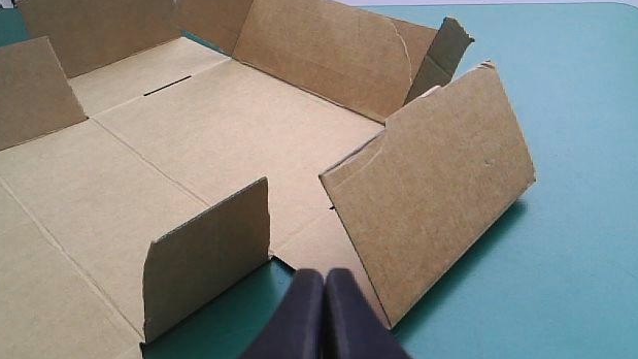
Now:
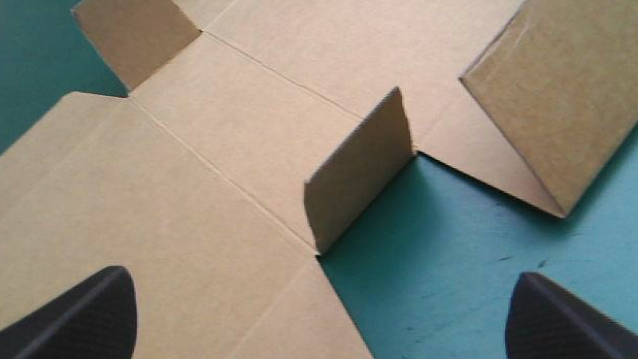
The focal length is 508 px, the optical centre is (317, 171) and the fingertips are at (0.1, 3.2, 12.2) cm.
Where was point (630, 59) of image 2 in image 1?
[459, 202]
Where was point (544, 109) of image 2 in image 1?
[386, 223]
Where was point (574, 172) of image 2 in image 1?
[403, 287]
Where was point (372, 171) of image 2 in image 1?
[224, 259]
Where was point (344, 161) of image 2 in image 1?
[198, 234]
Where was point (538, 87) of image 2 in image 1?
[383, 202]
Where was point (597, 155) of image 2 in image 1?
[424, 277]
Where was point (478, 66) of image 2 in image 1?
[337, 170]
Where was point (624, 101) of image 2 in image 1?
[450, 236]
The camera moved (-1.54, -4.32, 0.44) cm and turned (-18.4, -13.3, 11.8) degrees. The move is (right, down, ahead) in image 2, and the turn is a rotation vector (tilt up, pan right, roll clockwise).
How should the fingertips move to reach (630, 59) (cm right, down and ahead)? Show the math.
In image 1: (459, 202)
Lens distortion: small
Corrected for the turn = (459, 202) rotated by (18.4, 13.3, -11.8) degrees = (593, -18)
Disparity in y = -18 - 59 = -77 px
Pixels from centre = -18 - 171 = -189 px
Depth = (focal length × move down - pixels from centre × move ahead) / disparity = (508 × (-4.32) - (-189) × 0.44) / (-77) = (-2194.56 - (-83.16)) / (-77) = -2111.4 / (-77) = 27.4 cm
Right of the camera ≈ 16.7 cm
Down from the camera ≈ -6.0 cm
From the fingertips = (right, down, depth) - fingertips = (16.7, -6.0, 27.4) - (0.1, 3.2, 12.2) = (16.6, -9.2, 15.2) cm
Between the fingers? no
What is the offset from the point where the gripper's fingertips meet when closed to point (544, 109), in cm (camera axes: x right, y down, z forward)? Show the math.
In image 1: (386, 223)
Lens distortion: small
Corrected for the turn = (386, 223) rotated by (18.4, 13.3, -11.8) degrees = (508, 26)
Disparity in y = 26 - 109 = -83 px
Pixels from centre = 26 - 171 = -145 px
Depth = (focal length × move down - pixels from centre × move ahead) / disparity = (508 × (-4.32) - (-145) × 0.44) / (-83) = (-2194.56 - (-63.8)) / (-83) = -2130.76 / (-83) = 25.7 cm
Right of the camera = (x - centre x) × depth / focal length = (544 - 317) × 25.7 / 508 = 11.5 cm
Down from the camera = (y - centre y) × depth / focal length = (109 - 171) × 25.7 / 508 = -3.1 cm
From the fingertips = (right, down, depth) - fingertips = (11.5, -3.1, 25.7) - (0.1, 3.2, 12.2) = (11.4, -6.3, 13.5) cm
Between the fingers? no
